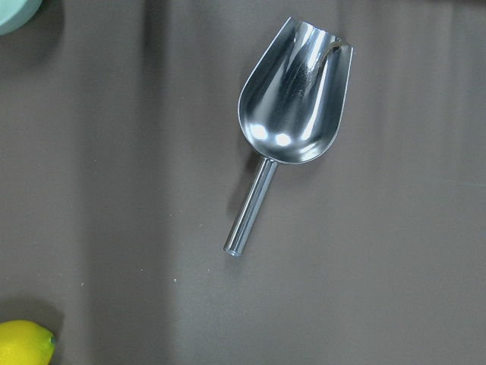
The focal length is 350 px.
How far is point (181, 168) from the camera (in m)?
0.36
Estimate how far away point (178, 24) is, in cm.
35.0
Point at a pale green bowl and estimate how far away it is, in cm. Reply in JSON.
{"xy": [16, 11], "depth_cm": 29.6}
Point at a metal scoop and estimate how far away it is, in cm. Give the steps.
Pixel: (291, 103)
Opposite edges: (227, 252), (325, 31)
Span in the image = sqrt((325 - 227)^2 + (252 - 31)^2) = 242 px
True span ≈ 23.4 cm
Distance = focal length * true span / span in the image = 350 * 23.4 / 242 = 33.8 cm
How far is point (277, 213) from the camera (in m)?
0.37
